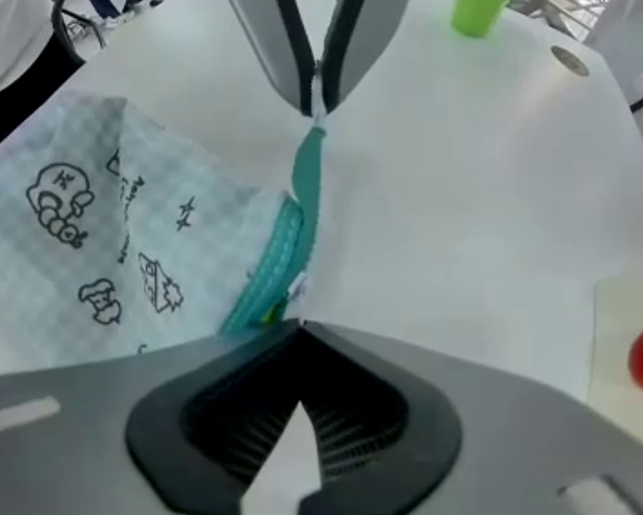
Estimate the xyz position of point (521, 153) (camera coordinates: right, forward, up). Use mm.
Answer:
(153, 171, 70)

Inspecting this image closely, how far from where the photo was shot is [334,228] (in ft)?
0.49

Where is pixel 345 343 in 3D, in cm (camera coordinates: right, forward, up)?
(0.9, 10.4, -3.2)

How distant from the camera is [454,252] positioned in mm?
150

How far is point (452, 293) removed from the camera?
0.473 feet

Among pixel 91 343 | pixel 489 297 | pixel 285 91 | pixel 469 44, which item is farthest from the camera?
pixel 469 44

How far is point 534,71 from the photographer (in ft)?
0.66

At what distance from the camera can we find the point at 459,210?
0.515ft

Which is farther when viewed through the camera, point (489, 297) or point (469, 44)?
point (469, 44)

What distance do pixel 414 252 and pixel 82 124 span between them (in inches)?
7.58

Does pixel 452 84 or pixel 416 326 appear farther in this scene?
pixel 452 84

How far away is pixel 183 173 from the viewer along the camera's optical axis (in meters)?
0.12

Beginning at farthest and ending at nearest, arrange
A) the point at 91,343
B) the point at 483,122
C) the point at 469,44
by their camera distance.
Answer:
the point at 469,44 > the point at 483,122 > the point at 91,343

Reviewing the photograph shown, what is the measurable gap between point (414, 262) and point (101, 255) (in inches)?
6.64

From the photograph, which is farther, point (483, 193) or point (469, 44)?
point (469, 44)

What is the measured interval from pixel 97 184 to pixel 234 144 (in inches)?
3.41

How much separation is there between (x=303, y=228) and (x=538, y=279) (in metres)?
0.15

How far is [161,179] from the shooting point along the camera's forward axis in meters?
0.12

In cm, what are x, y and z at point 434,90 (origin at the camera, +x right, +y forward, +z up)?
(9.4, 18.3, 13.0)

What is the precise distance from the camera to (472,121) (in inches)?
6.95

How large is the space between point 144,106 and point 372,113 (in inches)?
7.07

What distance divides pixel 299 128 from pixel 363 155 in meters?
0.05

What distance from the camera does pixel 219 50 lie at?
0.19m
